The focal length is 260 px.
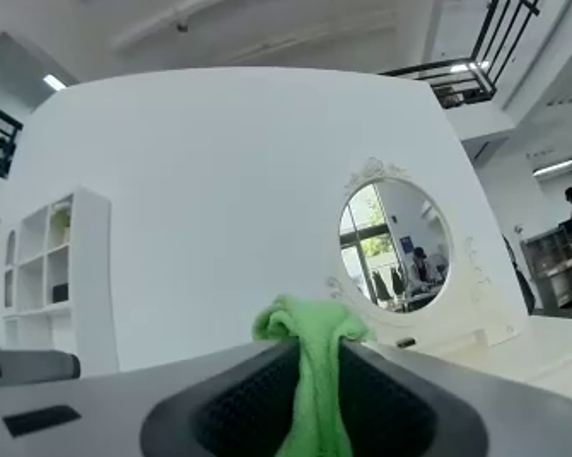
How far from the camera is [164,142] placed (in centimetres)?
145.4

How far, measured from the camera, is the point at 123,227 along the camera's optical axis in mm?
1384

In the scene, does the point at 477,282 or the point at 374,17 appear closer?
the point at 477,282

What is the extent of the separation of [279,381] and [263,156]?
123.2 cm

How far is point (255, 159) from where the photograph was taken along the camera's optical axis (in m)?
1.255

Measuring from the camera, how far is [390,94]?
117.9cm

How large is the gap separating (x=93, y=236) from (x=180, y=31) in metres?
4.385

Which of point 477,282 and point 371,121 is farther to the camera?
point 371,121

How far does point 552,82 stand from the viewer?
154.4cm

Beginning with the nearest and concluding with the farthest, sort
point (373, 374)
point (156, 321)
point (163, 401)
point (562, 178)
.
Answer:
point (163, 401) < point (373, 374) < point (156, 321) < point (562, 178)

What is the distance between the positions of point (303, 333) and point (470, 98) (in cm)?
411.3

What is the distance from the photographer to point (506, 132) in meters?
2.429

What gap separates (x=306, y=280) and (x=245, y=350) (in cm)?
98.0

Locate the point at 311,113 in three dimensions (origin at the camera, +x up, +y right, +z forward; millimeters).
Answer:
(599, 123, 1251)

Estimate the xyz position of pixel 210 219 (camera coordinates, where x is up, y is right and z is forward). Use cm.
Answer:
(4.3, -36.3, 123.8)

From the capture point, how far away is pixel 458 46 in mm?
3583

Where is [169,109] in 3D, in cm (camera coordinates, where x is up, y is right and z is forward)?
(75.0, -77.1, 152.6)

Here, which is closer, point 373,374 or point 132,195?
point 373,374

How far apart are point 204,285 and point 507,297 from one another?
1325 millimetres

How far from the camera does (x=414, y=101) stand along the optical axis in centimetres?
113.7

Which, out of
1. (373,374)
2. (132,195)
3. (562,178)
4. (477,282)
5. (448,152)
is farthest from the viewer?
(562,178)

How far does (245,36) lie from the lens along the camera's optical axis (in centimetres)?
413.6

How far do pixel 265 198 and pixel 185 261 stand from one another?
49.3 centimetres
